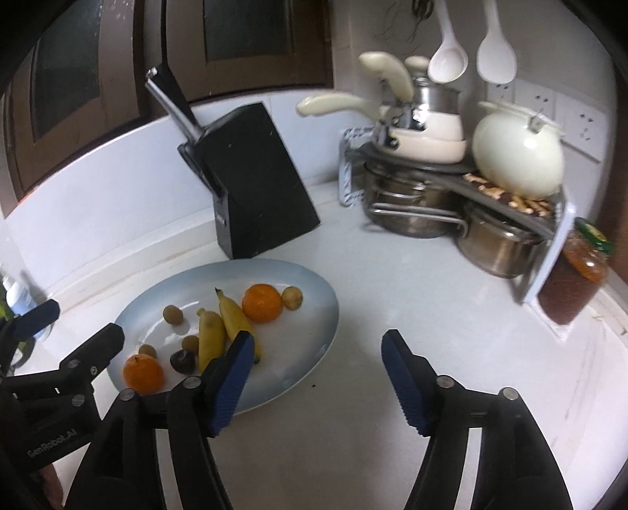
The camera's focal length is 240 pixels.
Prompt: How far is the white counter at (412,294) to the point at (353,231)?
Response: about 0.17 metres

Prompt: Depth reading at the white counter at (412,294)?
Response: about 0.30 metres

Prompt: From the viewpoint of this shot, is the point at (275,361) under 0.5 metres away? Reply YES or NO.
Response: YES

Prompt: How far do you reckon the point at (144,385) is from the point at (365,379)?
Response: about 0.23 metres

